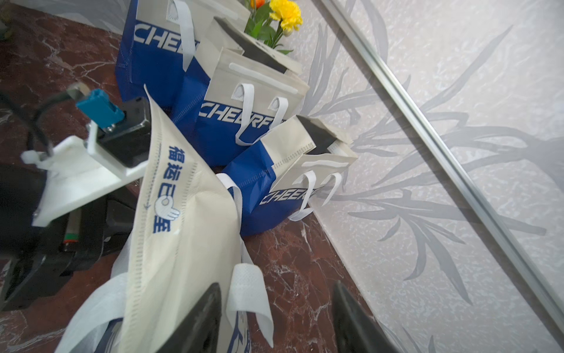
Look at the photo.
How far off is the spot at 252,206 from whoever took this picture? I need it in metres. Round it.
0.35
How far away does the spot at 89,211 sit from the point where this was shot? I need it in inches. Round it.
6
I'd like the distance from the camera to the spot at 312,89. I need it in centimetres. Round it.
65
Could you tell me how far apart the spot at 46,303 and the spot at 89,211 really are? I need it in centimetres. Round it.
21
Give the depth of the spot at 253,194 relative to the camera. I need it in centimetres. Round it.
36
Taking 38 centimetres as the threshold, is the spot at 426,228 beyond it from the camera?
Yes.
